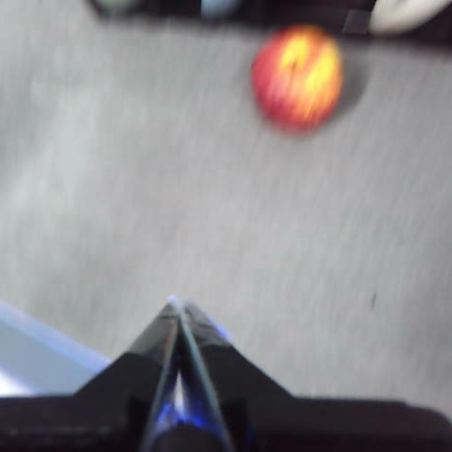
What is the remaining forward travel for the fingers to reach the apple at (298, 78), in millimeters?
About 232 mm.

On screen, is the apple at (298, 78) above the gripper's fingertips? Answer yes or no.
Yes.

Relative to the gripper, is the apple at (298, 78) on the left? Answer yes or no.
No.

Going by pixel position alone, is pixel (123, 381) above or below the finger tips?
Below.

